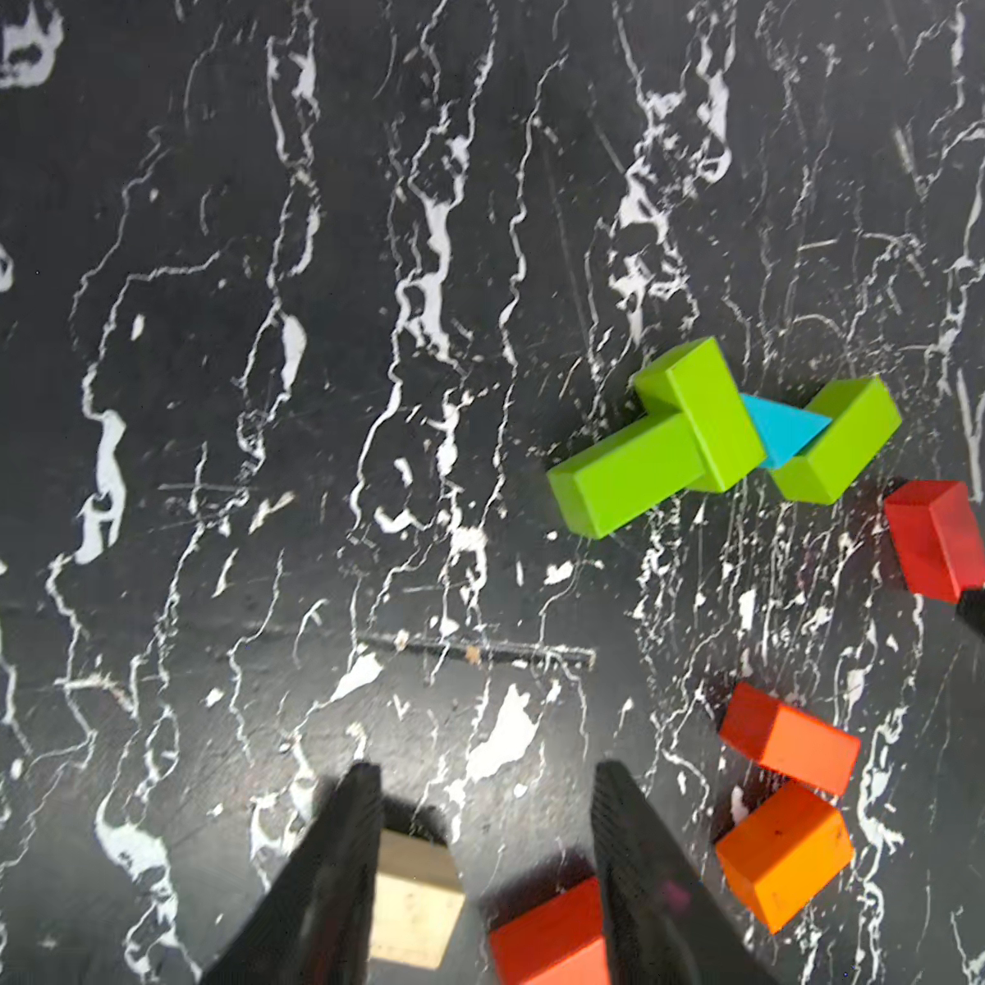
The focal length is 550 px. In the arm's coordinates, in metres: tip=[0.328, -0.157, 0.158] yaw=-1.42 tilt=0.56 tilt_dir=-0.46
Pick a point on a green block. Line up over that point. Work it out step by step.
Green block: at (817, 477)
Where the gripper would land: (377, 606)
Offset right in the image ≈ 0.203 m
Offset up in the image ≈ 0.050 m
Image right, in the arm's axes = (cos(yaw), sin(yaw)) = (cos(-1.42), sin(-1.42)) = (0.150, -0.989)
Image up, in the arm's axes = (-sin(yaw), cos(yaw)) = (0.989, 0.150)
Move = offset right × image right + offset up × image up = 0.203 × (0.150, -0.989) + 0.050 × (0.989, 0.150) = (0.080, -0.193) m
Goal = tip + move = (0.328, -0.157) + (0.080, -0.193) = (0.408, -0.350) m
Distance to move = √(0.080² + (-0.193)²) = 0.209 m
Already lined up (within 0.02 m)? 0.209 ≥ 0.02, so no
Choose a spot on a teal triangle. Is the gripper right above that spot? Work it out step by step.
Teal triangle: at (784, 425)
Where the gripper would land: (377, 606)
Offset right in the image ≈ 0.183 m
Offset up in the image ≈ 0.072 m
Image right, in the arm's axes = (cos(yaw), sin(yaw)) = (cos(-1.42), sin(-1.42)) = (0.150, -0.989)
Image up, in the arm's axes = (-sin(yaw), cos(yaw)) = (0.989, 0.150)
Move = offset right × image right + offset up × image up = 0.183 × (0.150, -0.989) + 0.072 × (0.989, 0.150) = (0.099, -0.170) m
Goal = tip + move = (0.328, -0.157) + (0.099, -0.170) = (0.427, -0.327) m
Distance to move = √(0.099² + (-0.170)²) = 0.197 m
Lined up (within 0.02 m)? 0.197 ≥ 0.02, so no
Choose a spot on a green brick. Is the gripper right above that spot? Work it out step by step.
Green brick: at (685, 384)
Where the gripper would land: (377, 606)
Offset right in the image ≈ 0.128 m
Offset up in the image ≈ 0.088 m
Image right, in the arm's axes = (cos(yaw), sin(yaw)) = (cos(-1.42), sin(-1.42)) = (0.150, -0.989)
Image up, in the arm's axes = (-sin(yaw), cos(yaw)) = (0.989, 0.150)
Move = offset right × image right + offset up × image up = 0.128 × (0.150, -0.989) + 0.088 × (0.989, 0.150) = (0.106, -0.113) m
Goal = tip + move = (0.328, -0.157) + (0.106, -0.113) = (0.434, -0.270) m
Distance to move = √(0.106² + (-0.113)²) = 0.155 m
Lined up (within 0.02 m)? 0.155 ≥ 0.02, so no
